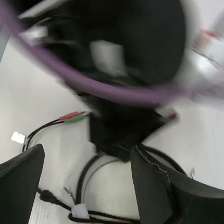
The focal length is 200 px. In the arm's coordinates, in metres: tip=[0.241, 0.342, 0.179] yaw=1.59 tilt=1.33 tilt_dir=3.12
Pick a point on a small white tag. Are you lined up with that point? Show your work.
Small white tag: at (18, 137)
Going straight down, the gripper lands at: (73, 187)
Gap right in the image: about -0.089 m
Gap up in the image: about 0.072 m
Image right, in the arm's axes = (cos(yaw), sin(yaw)) = (cos(1.59), sin(1.59)) = (-0.019, 1.000)
Image up, in the arm's axes = (-sin(yaw), cos(yaw)) = (-1.000, -0.019)
Move = gap right * image right + gap up * image up = -0.089 * (-0.019, 1.000) + 0.072 * (-1.000, -0.019) = (-0.070, -0.090) m
Target = tip + move = (0.241, 0.342) + (-0.070, -0.090) = (0.171, 0.252) m
Distance to move = sqrt((-0.070)^2 + (-0.090)^2) = 0.114 m
Lined up (within 0.02 m)? 0.114 >= 0.02, so no
